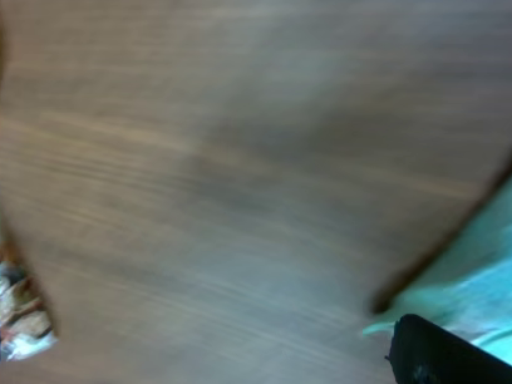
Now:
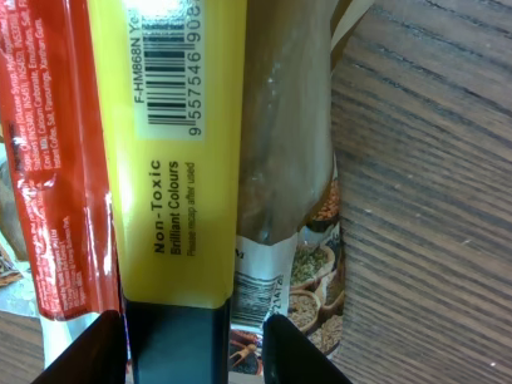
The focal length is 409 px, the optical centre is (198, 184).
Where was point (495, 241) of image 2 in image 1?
[86, 260]
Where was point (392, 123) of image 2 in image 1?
[21, 212]
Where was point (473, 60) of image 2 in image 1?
[33, 180]
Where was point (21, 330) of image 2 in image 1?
out of view
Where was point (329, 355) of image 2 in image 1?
[45, 338]
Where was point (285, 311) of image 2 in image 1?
out of view
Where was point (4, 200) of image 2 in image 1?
out of view
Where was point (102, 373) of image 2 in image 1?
on the gripper
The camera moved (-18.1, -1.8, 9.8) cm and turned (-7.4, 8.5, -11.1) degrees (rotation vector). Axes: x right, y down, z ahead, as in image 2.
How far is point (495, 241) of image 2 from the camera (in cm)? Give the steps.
Match in image 1: (86, 260)
Lens distortion: small
With the camera's turn undone = (86, 260) rotated by (7.4, -8.5, 11.1) degrees = (11, 179)
Disparity in x = 11 - 495 = -484 px
Pixels from centre = 11 - 198 = -187 px
Depth = (focal length · move right - pixels from centre · move ahead) / disparity = (409 · (-18.1) - (-187) · 9.8) / (-484) = (-7402.9 - (-1832.6)) / (-484) = -5570.3 / (-484) = 11.5 cm
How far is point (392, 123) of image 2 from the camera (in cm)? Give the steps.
Match in image 1: (21, 212)
Lens distortion: small
With the camera's turn undone = (21, 212) rotated by (7.4, -8.5, 11.1) degrees = (-54, 116)
Disparity in x = -54 - 392 = -446 px
Pixels from centre = -54 - 198 = -252 px
Depth = (focal length · move right - pixels from centre · move ahead) / disparity = (409 · (-18.1) - (-252) · 9.8) / (-446) = (-7402.9 - (-2469.6)) / (-446) = -4933.3 / (-446) = 11.1 cm
